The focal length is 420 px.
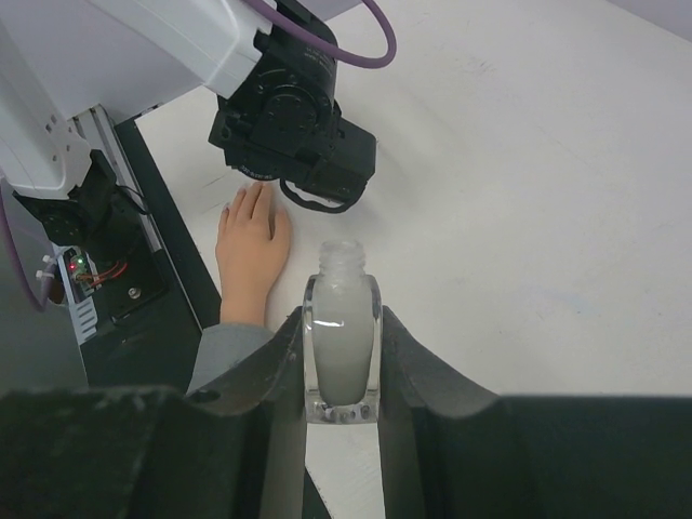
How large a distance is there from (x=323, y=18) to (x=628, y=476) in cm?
90.8

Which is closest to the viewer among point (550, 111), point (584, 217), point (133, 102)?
point (584, 217)

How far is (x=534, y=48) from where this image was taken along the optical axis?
0.608 metres

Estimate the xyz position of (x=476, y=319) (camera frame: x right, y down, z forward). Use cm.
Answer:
(13.1, 5.5, 42.7)

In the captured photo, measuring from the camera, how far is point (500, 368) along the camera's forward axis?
1.313 ft

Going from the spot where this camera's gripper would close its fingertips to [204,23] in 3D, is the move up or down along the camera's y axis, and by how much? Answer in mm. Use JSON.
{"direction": "up", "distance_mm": 158}

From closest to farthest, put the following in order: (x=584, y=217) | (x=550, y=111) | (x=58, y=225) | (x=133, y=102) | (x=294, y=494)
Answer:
(x=294, y=494)
(x=58, y=225)
(x=584, y=217)
(x=550, y=111)
(x=133, y=102)

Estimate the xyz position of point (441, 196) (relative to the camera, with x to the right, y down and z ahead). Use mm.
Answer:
(113, -82, 506)

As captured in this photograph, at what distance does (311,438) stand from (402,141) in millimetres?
381

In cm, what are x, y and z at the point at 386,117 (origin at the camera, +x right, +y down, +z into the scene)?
(5.5, -20.5, 58.5)

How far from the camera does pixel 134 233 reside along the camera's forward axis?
0.520m

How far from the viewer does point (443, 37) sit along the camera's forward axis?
0.652 metres

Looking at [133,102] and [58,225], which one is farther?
[133,102]

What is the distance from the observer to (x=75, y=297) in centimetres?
51.2

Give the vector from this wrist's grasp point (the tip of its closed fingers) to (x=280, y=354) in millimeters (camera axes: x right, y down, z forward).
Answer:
(-14, 3, -51)

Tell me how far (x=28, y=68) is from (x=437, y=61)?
0.510 meters

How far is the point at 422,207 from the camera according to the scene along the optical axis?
0.503 m

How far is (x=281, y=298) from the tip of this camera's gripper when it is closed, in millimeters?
327

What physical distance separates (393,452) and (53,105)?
1.353ft

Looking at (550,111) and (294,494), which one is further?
(550,111)

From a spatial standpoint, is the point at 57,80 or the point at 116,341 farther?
the point at 57,80

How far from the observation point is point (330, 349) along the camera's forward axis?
11.3 centimetres

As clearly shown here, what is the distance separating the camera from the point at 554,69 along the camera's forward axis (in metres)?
0.581

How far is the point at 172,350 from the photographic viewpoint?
17.78 inches

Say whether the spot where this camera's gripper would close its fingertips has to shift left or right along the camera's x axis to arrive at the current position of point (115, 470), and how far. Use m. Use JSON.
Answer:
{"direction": "left", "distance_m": 0.016}

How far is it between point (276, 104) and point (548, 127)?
15.85 inches

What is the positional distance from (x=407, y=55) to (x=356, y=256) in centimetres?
62.5
